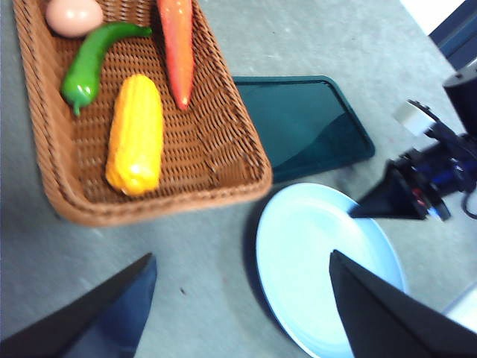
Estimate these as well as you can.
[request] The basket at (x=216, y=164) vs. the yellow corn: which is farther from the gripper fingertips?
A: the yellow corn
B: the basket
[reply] B
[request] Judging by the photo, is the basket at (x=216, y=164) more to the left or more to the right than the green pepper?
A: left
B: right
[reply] B
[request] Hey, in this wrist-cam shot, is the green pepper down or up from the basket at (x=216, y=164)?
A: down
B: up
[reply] B
